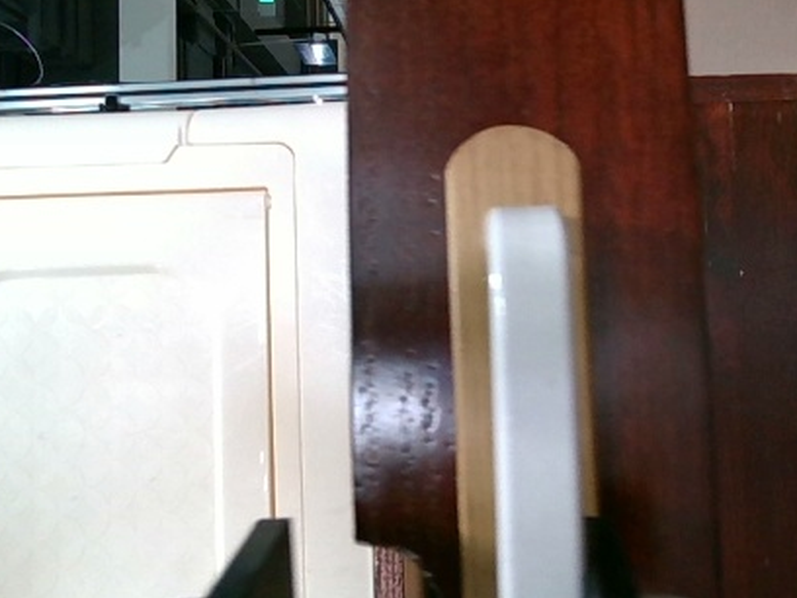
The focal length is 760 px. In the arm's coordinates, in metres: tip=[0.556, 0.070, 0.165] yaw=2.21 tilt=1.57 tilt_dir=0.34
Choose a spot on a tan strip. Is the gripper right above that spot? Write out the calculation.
Tan strip: pixel (475, 378)
Spot straight below the gripper: (649, 503)
Offset right in the picture ≈ -0.028 m
Offset up in the picture ≈ 0.016 m
Picture right, in the arm's axes = (cos(yaw), sin(yaw)) = (cos(2.21), sin(2.21)) = (-0.597, 0.803)
Picture up, in the arm's axes = (-sin(yaw), cos(yaw)) = (-0.803, -0.597)
Move = offset right × picture right + offset up × picture up = -0.028 × (-0.597, 0.803) + 0.016 × (-0.803, -0.597) = (0.004, -0.032) m
Goal = tip + move = (0.556, 0.070) + (0.004, -0.032) = (0.560, 0.038) m
Distance to move = √(0.004² + (-0.032)²) = 0.032 m
Lined up (within 0.02 m)? 0.032 ≥ 0.02, so no
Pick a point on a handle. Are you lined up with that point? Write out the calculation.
Handle: pixel (534, 378)
Spot straight below the gripper: (649, 503)
Offset right in the picture ≈ -0.028 m
Offset up in the picture ≈ 0.041 m
Picture right, in the arm's axes = (cos(yaw), sin(yaw)) = (cos(2.21), sin(2.21)) = (-0.597, 0.803)
Picture up, in the arm's axes = (-sin(yaw), cos(yaw)) = (-0.803, -0.597)
Move = offset right × picture right + offset up × picture up = -0.028 × (-0.597, 0.803) + 0.041 × (-0.803, -0.597) = (-0.016, -0.047) m
Goal = tip + move = (0.556, 0.070) + (-0.016, -0.047) = (0.540, 0.023) m
Distance to move = √((-0.016)² + (-0.047)²) = 0.050 m
Lined up (within 0.02 m)? 0.050 ≥ 0.02, so no
